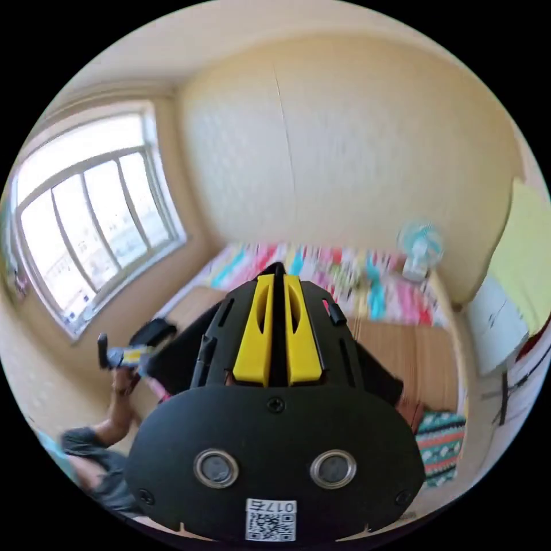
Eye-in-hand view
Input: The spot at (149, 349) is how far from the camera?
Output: Approximately 76.6 cm.
